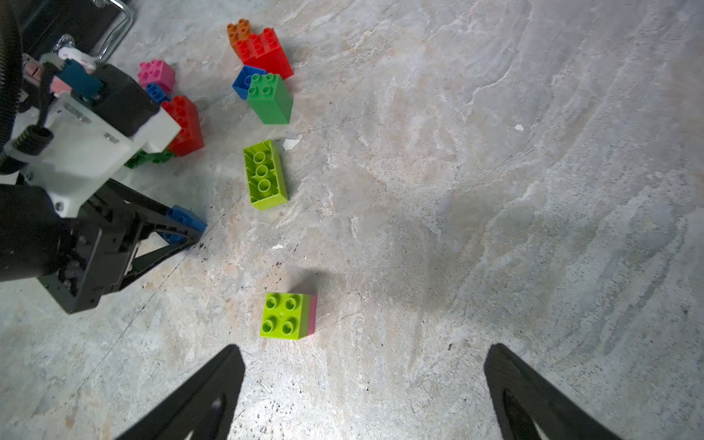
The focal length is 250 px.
Vertical misalignment, gripper frame, to the blue plug seen at [79, 77]: how much and which way? Report lengths in cm.
Answer: I'd say 9.2 cm up.
How far from the camera would you say the white plate seen at [96, 140] is? Report lengths in cm.
Answer: The camera is 16.4 cm from the white plate seen at [96, 140].
In 3D, how far are the fingertips from the black box seen at [125, 99]? Report lengths in cm.
Answer: Something like 21.6 cm.
What is the lateral distance, with direction, from the gripper tips to the white plate seen at [96, 140]? Report lengths in cm.
Answer: 17.5 cm left, more or less.
Please say if the blue plug seen at [79, 77] is on the left or right of the tool.
Answer: That's left.
need the TCP aimed at the white plate seen at [96, 140], camera frame up or down?
Answer: Move up in the image.
What forward distance along the gripper's axis separates the fingertips from the blue plug seen at [79, 77]? Report lengths in cm.
Answer: I'd say 11.3 cm.
